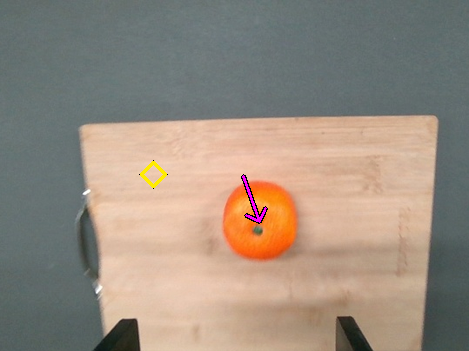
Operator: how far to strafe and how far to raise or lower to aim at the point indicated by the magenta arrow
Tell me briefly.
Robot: About 1 centimetre right and 5 centimetres up.
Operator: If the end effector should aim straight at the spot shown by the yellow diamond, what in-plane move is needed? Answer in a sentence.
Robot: That's 9 centimetres left and 8 centimetres up.
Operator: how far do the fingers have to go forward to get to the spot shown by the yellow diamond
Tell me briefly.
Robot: Still 16 centimetres.
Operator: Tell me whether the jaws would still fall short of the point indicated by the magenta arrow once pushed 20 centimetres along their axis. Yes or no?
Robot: No.
